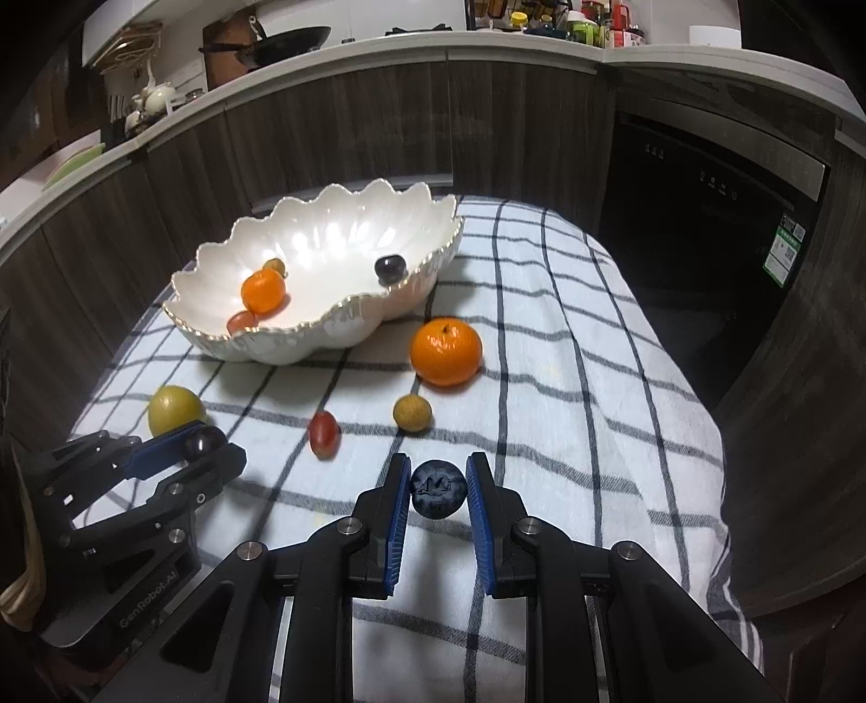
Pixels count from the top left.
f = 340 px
1. If a flash went off at the camera, which object would its light reach last, the small tan round fruit at 413,413 or the blueberry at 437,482?
The small tan round fruit
2. Which fits the blank to make this true, farther from or closer to: 'the blueberry is ___ the camera than the small tan round fruit at 413,413'?
Closer to
3. Pushing it toward the image centre, which direction does the checked cloth at 578,409 go: right or left?
Left
